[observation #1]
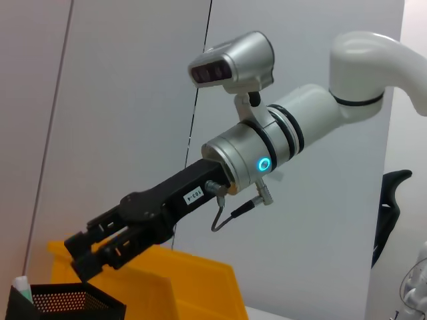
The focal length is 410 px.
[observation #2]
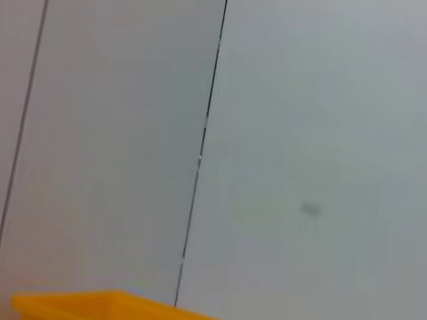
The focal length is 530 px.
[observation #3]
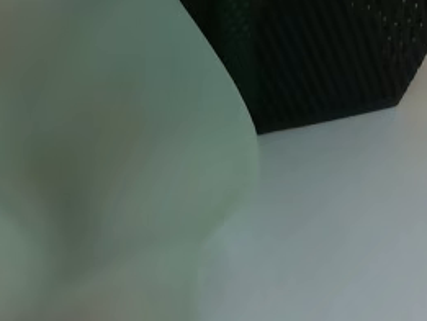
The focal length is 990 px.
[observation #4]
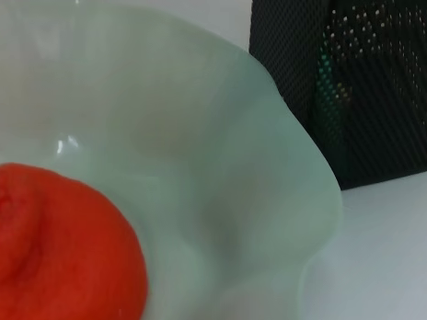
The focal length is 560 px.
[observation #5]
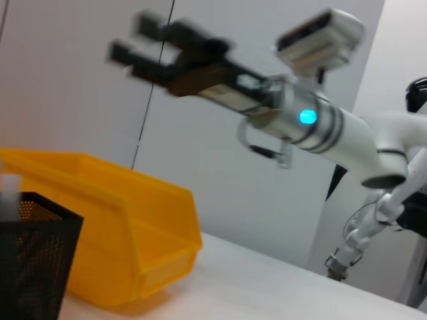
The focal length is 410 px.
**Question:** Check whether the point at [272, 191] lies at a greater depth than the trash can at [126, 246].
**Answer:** Yes

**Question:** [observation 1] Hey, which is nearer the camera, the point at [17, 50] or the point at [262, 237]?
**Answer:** The point at [17, 50]

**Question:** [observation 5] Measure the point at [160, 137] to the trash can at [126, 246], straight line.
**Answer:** 48.7 cm

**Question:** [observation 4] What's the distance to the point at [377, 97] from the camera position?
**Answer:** 21.1 cm

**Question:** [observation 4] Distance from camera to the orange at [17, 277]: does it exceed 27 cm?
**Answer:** No

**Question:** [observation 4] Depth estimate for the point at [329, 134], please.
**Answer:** 22.4 cm

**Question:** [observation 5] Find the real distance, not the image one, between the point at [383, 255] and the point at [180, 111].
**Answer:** 187.2 cm

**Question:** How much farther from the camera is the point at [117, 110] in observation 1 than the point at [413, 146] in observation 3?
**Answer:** 35.3 cm

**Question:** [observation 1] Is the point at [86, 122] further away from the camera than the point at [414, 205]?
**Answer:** No

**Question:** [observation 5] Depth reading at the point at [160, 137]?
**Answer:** 85.7 cm

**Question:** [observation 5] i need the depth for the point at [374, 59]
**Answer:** 228.3 cm

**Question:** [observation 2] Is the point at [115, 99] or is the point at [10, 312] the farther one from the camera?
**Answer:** The point at [115, 99]

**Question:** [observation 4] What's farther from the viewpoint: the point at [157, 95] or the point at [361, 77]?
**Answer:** The point at [157, 95]

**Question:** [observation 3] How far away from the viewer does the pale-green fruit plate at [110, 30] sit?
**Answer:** 24.1 cm

